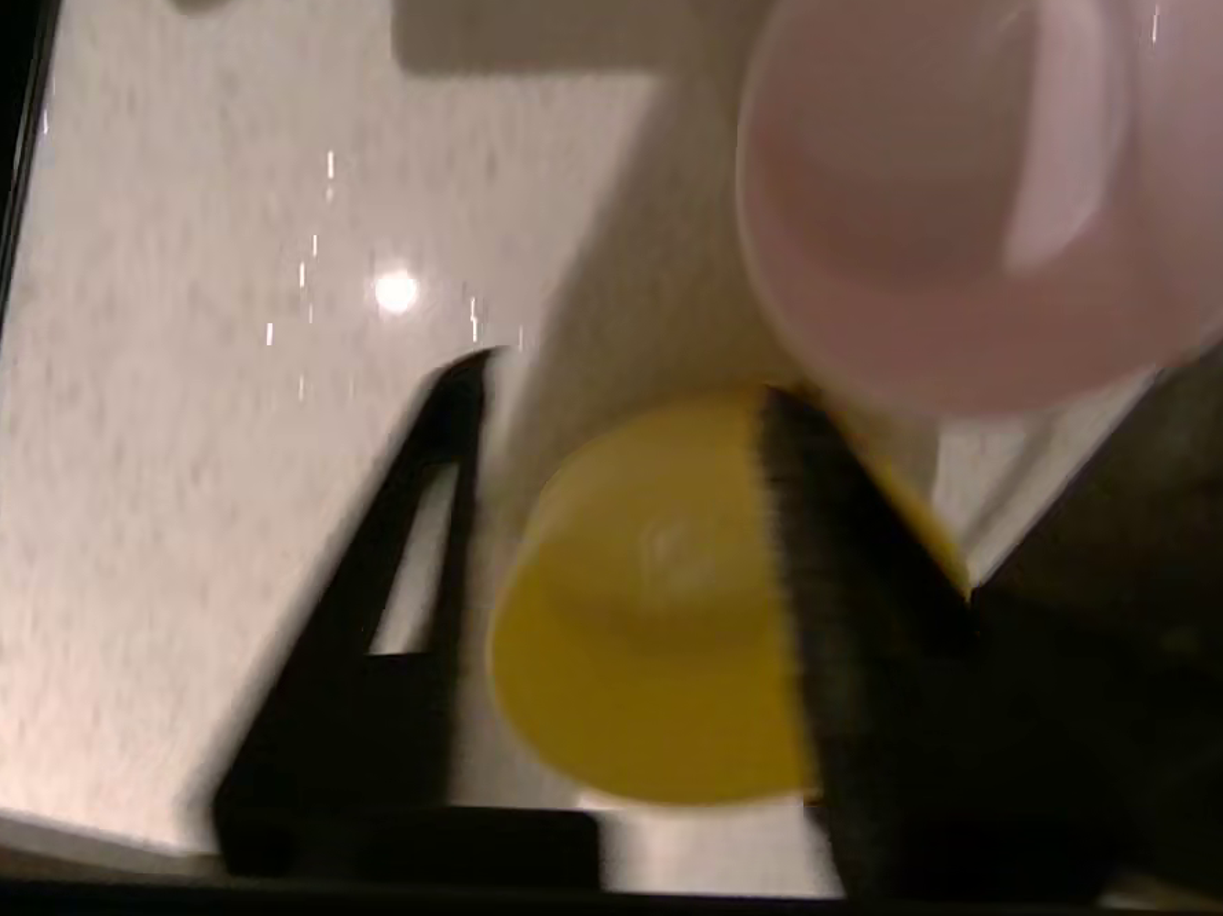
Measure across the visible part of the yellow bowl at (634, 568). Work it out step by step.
Actual size ≈ 10.6 cm
Edges: (617, 428), (664, 805)
Size in pixels = sqrt((664 - 617)^2 + (805 - 428)^2) = 380 px
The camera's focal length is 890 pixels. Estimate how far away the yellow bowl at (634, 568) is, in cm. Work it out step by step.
Depth = focal length * actual size / size in pixels = 890 * 10.6 / 380 = 24.8 cm
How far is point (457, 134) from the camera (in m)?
0.220
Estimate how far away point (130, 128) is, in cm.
21.3
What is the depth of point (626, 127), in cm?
22.2
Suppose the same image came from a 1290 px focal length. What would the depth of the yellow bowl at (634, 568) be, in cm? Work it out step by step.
Depth = focal length * actual size / size in pixels = 1290 * 10.6 / 380 = 36.0 cm
